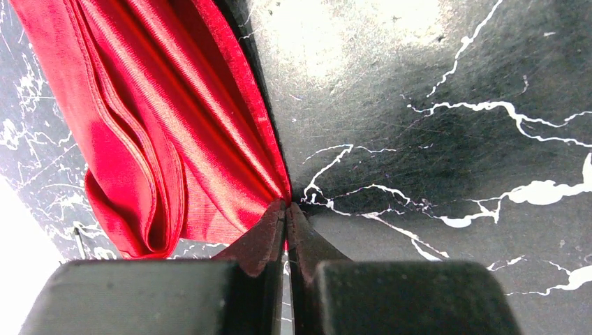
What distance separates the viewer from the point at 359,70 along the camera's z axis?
0.10 meters

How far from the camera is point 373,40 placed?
0.10 meters

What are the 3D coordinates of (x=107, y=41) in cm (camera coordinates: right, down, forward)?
(-8.0, -5.6, 13.1)

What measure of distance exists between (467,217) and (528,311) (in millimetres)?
44

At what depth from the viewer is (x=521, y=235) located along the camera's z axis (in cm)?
10.0

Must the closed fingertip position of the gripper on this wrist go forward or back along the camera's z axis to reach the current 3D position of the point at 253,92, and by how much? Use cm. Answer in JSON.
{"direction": "back", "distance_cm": 2.1}

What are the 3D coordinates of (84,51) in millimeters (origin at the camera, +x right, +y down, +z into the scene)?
(-108, -62, 156)

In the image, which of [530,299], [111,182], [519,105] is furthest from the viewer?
[111,182]

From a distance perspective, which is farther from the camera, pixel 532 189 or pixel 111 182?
pixel 111 182

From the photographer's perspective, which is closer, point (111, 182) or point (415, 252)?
point (415, 252)

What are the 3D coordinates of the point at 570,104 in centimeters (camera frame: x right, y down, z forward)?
(7.4, -1.7, 7.9)

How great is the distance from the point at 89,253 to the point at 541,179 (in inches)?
18.31

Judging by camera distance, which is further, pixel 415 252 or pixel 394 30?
pixel 415 252

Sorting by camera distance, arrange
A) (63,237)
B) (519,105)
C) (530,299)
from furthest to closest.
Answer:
(63,237)
(530,299)
(519,105)

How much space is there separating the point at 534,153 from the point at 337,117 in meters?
0.06

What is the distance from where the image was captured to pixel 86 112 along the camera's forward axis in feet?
0.59

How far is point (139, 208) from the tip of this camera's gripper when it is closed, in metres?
0.10

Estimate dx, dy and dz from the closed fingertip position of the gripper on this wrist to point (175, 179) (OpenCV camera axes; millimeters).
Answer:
(-63, -13, 21)

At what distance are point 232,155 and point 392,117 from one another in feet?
0.24

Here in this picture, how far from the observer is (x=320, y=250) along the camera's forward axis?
85 millimetres

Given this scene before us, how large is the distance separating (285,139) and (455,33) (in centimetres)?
7.4

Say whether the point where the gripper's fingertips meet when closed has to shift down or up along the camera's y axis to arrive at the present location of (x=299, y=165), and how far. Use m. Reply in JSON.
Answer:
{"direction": "up", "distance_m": 0.020}

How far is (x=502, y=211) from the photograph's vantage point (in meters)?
0.10

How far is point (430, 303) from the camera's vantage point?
0.03 metres

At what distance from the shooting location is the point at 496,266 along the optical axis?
0.360 feet

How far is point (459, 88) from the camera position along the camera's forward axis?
90mm

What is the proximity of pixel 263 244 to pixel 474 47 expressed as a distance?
8.2cm
